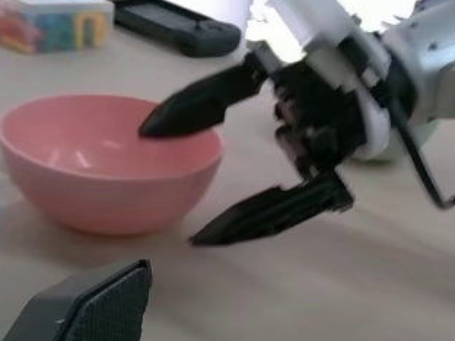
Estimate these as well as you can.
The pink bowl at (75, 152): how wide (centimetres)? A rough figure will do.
11
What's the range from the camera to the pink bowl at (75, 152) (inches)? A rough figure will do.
15
